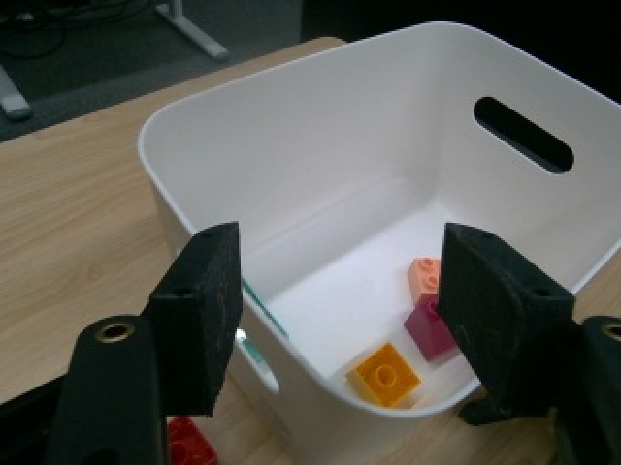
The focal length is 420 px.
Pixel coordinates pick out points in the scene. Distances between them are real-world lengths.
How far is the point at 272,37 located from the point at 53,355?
1.848 meters

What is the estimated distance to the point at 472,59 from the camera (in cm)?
30.7

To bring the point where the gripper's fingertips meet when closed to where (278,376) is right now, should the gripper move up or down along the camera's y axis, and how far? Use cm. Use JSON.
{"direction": "down", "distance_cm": 4.8}

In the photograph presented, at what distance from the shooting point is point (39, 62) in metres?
1.496

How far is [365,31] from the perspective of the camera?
1056 mm

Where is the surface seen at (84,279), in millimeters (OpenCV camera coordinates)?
(-164, 35, 300)

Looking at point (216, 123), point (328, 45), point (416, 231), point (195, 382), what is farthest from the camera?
point (328, 45)

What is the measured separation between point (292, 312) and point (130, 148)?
0.734 ft

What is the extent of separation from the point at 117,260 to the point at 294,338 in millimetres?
146

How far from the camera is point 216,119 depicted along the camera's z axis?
0.227 metres

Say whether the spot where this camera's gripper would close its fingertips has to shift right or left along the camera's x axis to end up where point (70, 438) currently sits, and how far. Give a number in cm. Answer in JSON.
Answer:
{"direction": "left", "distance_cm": 3.5}

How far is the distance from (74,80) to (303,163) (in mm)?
1497

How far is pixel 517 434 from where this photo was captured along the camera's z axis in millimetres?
274

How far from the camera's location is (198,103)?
0.212 m

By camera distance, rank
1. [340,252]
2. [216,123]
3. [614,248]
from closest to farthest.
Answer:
[614,248]
[216,123]
[340,252]

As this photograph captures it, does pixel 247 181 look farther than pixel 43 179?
No

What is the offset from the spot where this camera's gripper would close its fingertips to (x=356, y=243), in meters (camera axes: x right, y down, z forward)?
(0.030, 0.001, 0.234)

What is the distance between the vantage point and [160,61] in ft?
5.250

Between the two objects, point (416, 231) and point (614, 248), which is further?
point (416, 231)

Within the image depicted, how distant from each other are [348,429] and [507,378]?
85mm

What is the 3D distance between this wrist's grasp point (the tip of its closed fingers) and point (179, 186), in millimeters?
148

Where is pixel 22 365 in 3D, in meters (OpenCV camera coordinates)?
(-0.181, 0.083, 0.258)

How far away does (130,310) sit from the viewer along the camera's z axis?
29.0 centimetres

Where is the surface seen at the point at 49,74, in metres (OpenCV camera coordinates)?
(-0.925, -0.560, 1.461)

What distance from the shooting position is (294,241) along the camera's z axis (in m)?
0.338

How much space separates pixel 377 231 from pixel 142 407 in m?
0.317
